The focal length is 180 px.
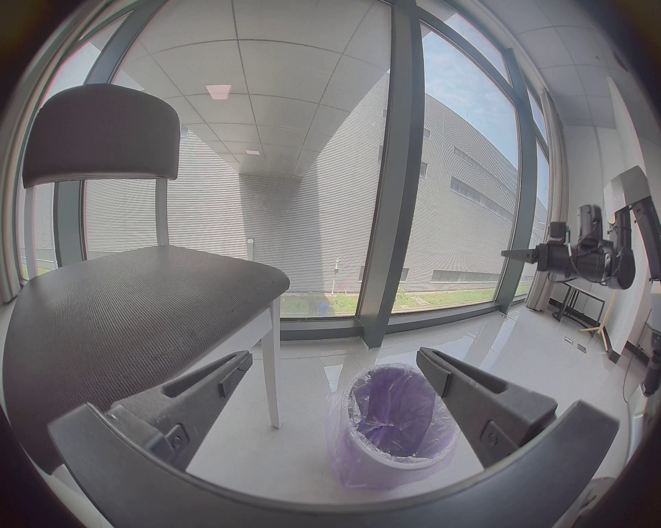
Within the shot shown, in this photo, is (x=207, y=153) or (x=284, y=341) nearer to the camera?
(x=207, y=153)

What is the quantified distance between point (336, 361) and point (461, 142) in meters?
1.311

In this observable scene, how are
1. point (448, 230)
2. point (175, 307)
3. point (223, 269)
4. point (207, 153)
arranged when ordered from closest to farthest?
point (175, 307) < point (223, 269) < point (207, 153) < point (448, 230)

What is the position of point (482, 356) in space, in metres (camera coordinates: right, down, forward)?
(0.786, 0.472, 0.678)

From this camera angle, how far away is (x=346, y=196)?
69.1 cm

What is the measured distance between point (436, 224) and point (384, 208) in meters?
0.382

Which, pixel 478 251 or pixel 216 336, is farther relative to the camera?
pixel 478 251

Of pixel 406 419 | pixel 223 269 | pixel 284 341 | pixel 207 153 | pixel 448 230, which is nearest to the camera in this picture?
pixel 223 269

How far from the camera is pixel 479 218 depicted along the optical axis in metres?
0.935

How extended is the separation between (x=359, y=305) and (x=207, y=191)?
81.2cm

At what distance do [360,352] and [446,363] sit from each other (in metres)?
0.740

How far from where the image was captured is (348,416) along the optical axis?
0.766 ft

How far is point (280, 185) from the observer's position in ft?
2.013

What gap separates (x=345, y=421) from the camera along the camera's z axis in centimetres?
22.5

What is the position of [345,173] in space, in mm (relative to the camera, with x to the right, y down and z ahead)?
(62, -368, 662)

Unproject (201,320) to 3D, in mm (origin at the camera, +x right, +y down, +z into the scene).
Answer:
(-103, 44, 121)

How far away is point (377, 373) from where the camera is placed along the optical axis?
338mm

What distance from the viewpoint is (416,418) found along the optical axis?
0.295 m

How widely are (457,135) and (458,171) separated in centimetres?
21.7

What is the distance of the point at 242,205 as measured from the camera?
597 millimetres

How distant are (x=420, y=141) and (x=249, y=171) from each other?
2.081ft

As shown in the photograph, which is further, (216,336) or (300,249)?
(300,249)

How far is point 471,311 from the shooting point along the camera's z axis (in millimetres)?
1068
